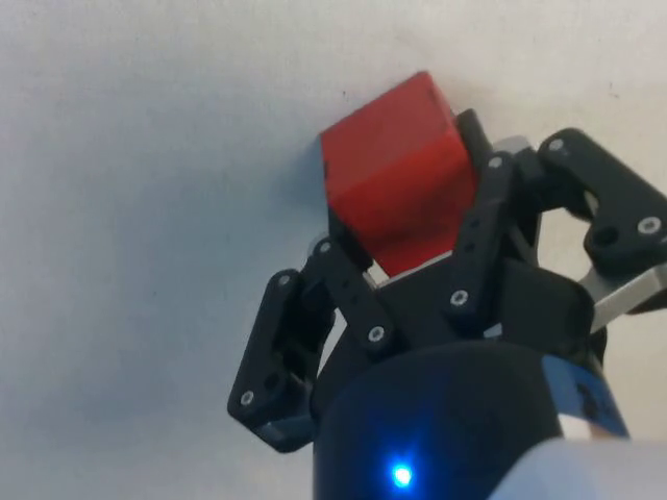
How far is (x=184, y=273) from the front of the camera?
30.1cm

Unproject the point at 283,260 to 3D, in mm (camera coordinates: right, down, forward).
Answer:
(-25, 0, 301)

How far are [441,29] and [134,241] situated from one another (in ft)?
0.522

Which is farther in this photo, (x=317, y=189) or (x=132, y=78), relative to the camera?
(x=317, y=189)

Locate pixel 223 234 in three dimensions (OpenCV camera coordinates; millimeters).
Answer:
(-51, -12, 288)

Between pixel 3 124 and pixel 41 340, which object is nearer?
pixel 3 124

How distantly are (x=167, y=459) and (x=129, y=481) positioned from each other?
0.033 m

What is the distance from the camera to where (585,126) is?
0.881 ft

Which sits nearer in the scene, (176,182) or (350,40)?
(350,40)

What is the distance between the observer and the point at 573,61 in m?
0.250

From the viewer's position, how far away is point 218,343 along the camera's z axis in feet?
1.091

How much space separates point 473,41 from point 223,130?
103mm

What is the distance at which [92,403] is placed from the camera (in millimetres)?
354

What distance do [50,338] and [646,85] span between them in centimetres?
29.7

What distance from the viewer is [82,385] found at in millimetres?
344

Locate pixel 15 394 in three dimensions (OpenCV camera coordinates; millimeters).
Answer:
(-172, 72, 344)

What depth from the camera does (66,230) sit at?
0.280m

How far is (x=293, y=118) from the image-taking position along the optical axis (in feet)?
0.837

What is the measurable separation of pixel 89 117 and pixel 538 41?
0.575ft

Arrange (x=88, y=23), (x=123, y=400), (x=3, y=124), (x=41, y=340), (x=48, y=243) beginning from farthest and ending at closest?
(x=123, y=400) → (x=41, y=340) → (x=48, y=243) → (x=3, y=124) → (x=88, y=23)

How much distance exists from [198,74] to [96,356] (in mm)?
167

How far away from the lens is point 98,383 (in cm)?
34.4

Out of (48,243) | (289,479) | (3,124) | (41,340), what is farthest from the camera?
(289,479)
